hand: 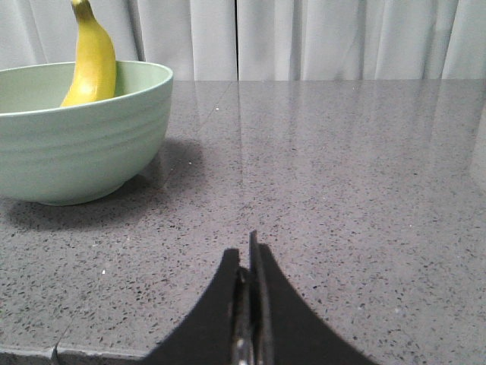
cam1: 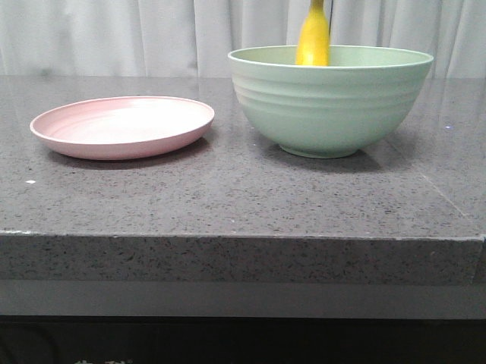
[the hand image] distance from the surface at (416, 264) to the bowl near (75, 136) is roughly 23.9 cm
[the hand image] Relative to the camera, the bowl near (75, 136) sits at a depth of 25.2 cm.
